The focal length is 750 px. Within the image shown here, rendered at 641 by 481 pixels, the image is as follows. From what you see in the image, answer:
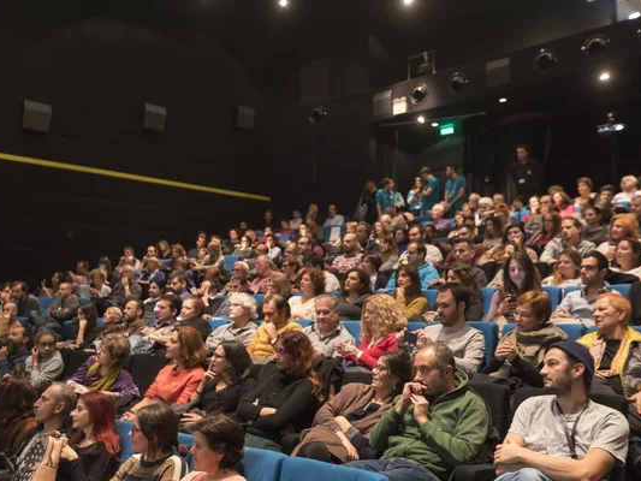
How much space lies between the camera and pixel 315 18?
10.5 m

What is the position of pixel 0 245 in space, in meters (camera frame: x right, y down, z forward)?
(-3.41, 0.06, 8.05)

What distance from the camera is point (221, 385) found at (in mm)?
3400

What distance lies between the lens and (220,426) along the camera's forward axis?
2332 millimetres

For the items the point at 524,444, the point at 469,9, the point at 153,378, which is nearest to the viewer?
the point at 524,444

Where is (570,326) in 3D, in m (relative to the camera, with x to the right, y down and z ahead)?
(1.04, 0.36, 3.12)

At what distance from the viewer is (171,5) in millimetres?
9647

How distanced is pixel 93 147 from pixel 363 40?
397cm

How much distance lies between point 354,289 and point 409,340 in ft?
3.58

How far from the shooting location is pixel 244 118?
10.4 meters

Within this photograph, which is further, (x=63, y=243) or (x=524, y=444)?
(x=63, y=243)

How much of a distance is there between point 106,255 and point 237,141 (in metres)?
2.55

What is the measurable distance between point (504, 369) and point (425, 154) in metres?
7.96

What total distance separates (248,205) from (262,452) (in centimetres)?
842

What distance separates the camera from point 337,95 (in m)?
10.5

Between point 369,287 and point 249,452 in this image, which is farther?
point 369,287

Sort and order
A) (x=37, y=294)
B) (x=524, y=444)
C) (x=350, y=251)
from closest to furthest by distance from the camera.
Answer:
1. (x=524, y=444)
2. (x=350, y=251)
3. (x=37, y=294)

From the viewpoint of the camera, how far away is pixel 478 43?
9.91 m

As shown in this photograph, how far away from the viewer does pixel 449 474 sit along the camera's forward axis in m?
2.35

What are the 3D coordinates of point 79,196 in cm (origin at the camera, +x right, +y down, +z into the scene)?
(-277, -51, 868)

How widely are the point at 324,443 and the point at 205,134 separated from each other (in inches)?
309

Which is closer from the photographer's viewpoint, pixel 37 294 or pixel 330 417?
pixel 330 417

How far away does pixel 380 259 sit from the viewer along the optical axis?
18.0ft
